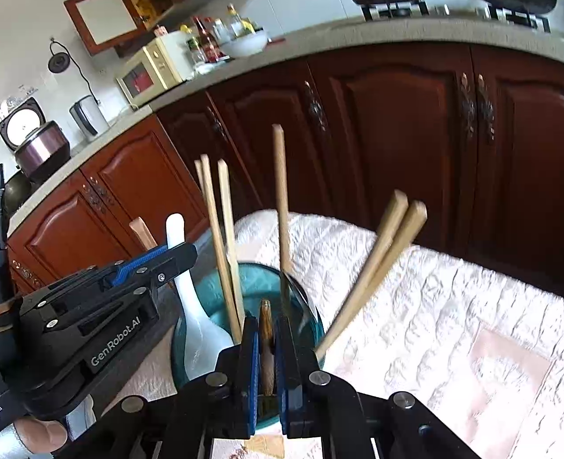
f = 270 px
The depth of the spot at pixel (310, 372) is 83 millimeters.
Between the spot at pixel (424, 133) and the spot at pixel (40, 162), the greater distance from the camera belongs to the spot at pixel (40, 162).
Relative to the camera, the spot at pixel (132, 66) sits at a depth of 1110 millimeters.
